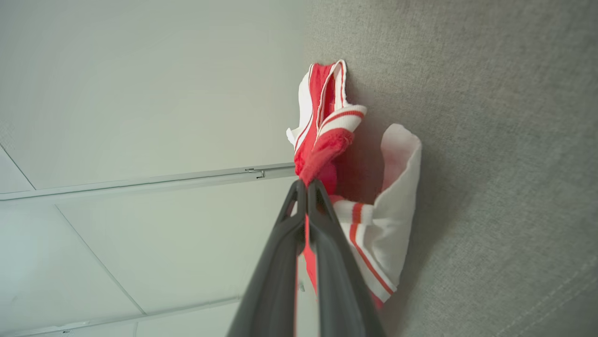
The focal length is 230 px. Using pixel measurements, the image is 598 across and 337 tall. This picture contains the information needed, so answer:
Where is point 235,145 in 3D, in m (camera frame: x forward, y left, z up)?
(0.751, 0.205, 0.070)

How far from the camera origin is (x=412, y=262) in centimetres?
19.3

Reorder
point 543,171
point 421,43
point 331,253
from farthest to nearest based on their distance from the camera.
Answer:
point 421,43 > point 543,171 > point 331,253

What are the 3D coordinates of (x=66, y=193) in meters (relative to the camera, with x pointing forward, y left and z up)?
(0.684, 0.715, -0.082)

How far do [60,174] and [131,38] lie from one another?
1.514 feet

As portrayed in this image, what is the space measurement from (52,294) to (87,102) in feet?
2.85

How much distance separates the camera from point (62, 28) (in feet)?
1.60

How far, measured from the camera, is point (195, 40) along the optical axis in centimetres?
57.8

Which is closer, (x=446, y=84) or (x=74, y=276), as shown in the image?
(x=446, y=84)

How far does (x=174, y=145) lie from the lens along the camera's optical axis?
69.6 cm

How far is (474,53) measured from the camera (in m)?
0.12

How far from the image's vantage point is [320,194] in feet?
0.31

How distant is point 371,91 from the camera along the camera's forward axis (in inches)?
7.67

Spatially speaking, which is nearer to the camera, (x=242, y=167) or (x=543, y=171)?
(x=543, y=171)

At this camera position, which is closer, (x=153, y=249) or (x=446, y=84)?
(x=446, y=84)

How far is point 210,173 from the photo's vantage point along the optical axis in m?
0.77

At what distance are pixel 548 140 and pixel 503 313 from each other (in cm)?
11.6

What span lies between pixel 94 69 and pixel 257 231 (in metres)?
0.73

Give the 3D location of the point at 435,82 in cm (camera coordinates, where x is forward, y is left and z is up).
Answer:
(14.3, -8.5, 5.3)

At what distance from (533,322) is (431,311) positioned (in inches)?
2.81

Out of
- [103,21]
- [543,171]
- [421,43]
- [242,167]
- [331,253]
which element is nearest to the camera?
[331,253]

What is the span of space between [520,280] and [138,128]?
31.35 inches

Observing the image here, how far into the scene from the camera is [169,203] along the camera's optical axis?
79.0 centimetres
